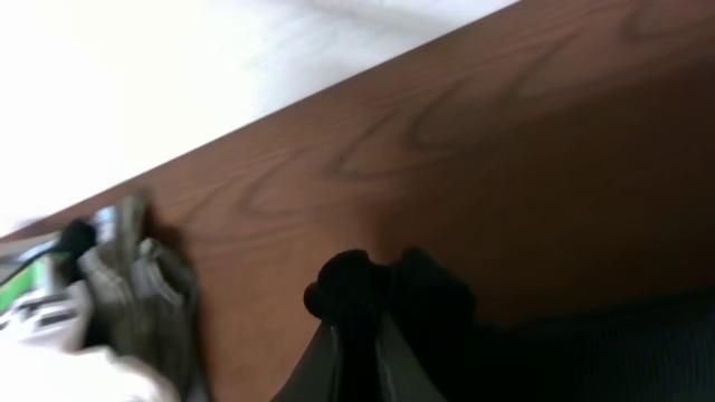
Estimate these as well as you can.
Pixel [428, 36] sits 412 millimeters from the camera.
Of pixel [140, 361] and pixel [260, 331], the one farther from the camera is pixel [260, 331].
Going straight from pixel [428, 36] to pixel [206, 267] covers 365 millimeters.
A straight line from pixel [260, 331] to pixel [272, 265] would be 68 millimeters long.
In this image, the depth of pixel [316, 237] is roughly 388 millimeters.
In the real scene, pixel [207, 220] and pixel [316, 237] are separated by 141 millimeters, point to point.
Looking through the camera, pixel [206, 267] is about 411 millimeters away.
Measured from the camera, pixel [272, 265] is 392 millimeters away.
